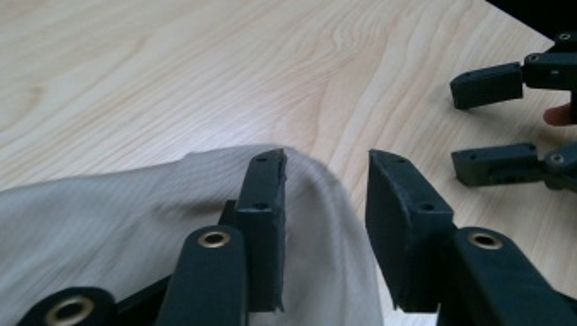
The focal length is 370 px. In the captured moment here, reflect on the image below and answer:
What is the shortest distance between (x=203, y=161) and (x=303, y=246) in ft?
0.22

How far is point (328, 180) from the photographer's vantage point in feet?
0.60

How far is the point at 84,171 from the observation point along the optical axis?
0.17m

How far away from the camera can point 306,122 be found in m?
0.21

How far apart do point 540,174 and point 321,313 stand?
0.440ft

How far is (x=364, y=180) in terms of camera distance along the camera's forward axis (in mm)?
197

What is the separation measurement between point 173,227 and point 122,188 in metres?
0.03

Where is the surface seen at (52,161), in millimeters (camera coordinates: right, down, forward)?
(-105, -1, 165)

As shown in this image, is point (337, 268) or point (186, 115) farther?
point (186, 115)

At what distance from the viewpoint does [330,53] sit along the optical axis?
0.25 m

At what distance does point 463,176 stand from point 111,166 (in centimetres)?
17.9

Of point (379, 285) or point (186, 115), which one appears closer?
point (379, 285)

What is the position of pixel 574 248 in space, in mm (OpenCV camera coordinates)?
(158, 47, 203)

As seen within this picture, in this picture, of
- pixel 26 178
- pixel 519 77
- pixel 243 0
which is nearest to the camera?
pixel 26 178

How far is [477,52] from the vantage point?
0.954 ft

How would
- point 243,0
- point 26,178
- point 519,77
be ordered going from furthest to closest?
point 243,0 → point 519,77 → point 26,178

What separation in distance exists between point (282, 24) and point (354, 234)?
0.16 m

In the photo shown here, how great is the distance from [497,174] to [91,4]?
253 millimetres

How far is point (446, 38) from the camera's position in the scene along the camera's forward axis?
0.29 meters

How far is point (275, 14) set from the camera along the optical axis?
260 millimetres

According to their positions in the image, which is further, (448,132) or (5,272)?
(448,132)

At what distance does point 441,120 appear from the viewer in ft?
0.78

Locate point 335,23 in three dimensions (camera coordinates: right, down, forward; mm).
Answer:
(34, -102, 270)
